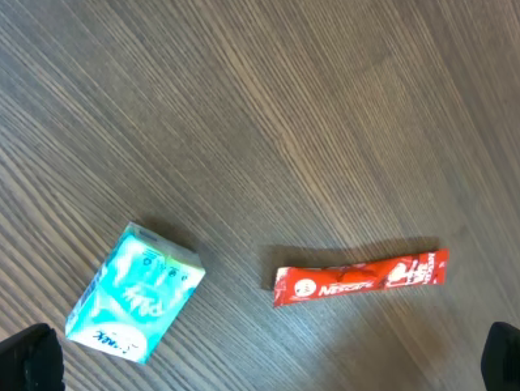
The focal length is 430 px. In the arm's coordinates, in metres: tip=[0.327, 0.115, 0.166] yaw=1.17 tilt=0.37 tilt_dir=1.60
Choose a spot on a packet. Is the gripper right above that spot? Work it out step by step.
Packet: at (150, 272)
Spot straight below the gripper: (172, 167)
Offset right in the image ≈ -0.018 m
Offset up in the image ≈ -0.054 m
Image right, in the arm's axes = (cos(yaw), sin(yaw)) = (cos(1.17), sin(1.17)) = (0.390, 0.921)
Image up, in the arm's axes = (-sin(yaw), cos(yaw)) = (-0.921, 0.390)
Move = offset right × image right + offset up × image up = -0.018 × (0.390, 0.921) + (-0.054) × (-0.921, 0.390) = (0.043, -0.038) m
Target = tip + move = (0.327, 0.115) + (0.043, -0.038) = (0.370, 0.077) m
Distance to move = √(0.043² + (-0.038)²) = 0.057 m
Lined up (within 0.02 m)? 0.057 ≥ 0.02, so no
